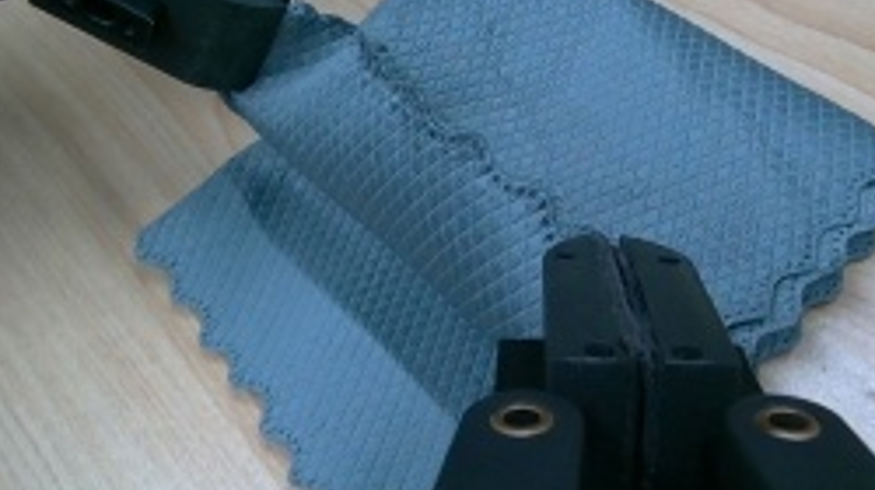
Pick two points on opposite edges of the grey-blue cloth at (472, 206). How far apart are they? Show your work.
Real span ≈ 12.8 cm
Edge pixels: (203, 322), (779, 74)
Span in pixels = √((779 - 203)² + (322 - 74)²) = 627 px
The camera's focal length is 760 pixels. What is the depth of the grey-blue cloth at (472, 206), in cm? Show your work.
Depth = focal length · real span / span in pixels = 760 · 12.8 / 627 = 15.5 cm
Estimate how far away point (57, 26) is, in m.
0.230
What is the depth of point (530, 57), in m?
0.157
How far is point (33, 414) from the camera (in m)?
0.157
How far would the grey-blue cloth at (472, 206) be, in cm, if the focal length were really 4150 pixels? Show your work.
Depth = focal length · real span / span in pixels = 4150 · 12.8 / 627 = 84.7 cm
